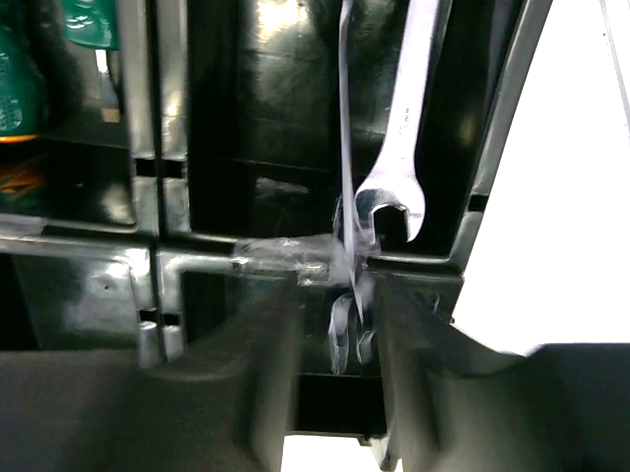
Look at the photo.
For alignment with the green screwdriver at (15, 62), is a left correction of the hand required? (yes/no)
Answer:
Yes.
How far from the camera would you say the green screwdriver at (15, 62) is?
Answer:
7.0 inches.
